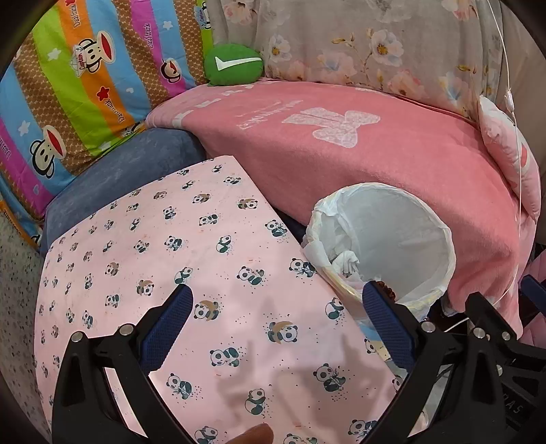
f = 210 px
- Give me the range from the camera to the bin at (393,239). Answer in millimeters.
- Close to 407 mm.
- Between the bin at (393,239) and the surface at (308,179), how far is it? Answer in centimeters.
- About 23.4 cm, straight-line.
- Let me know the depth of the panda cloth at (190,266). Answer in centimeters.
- About 28.8 cm from the camera.
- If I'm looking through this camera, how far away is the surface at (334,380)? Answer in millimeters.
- It's 174 mm away.
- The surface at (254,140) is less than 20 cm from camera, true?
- No.
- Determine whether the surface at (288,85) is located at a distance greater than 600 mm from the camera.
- Yes.
